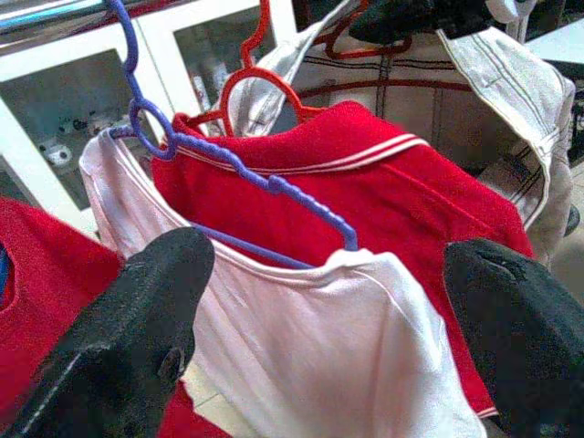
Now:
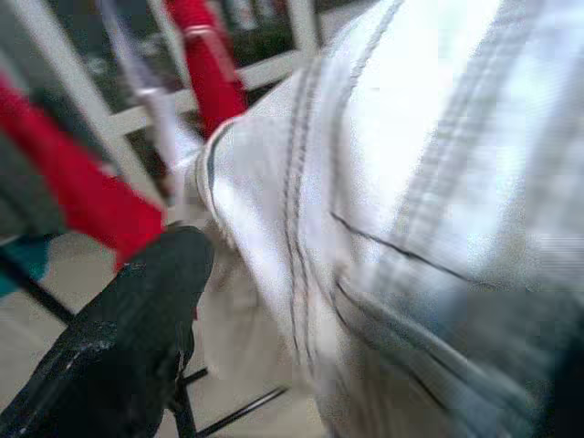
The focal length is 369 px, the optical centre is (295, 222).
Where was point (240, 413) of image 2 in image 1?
out of view
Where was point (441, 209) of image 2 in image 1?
out of view
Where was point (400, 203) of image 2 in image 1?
out of view
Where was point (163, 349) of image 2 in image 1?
on the gripper
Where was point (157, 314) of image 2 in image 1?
on the gripper
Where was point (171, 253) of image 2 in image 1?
on the gripper
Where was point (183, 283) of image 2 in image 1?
on the gripper
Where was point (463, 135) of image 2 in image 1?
out of view
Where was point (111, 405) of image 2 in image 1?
on the gripper
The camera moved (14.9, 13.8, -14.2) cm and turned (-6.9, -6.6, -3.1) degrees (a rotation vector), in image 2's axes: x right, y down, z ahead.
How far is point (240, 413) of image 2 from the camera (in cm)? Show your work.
In image 1: out of view, so can't triangulate
Estimated depth ≈ 82.4 cm
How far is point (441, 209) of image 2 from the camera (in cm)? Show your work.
In image 1: out of view, so can't triangulate
Estimated depth ≈ 6.8 cm
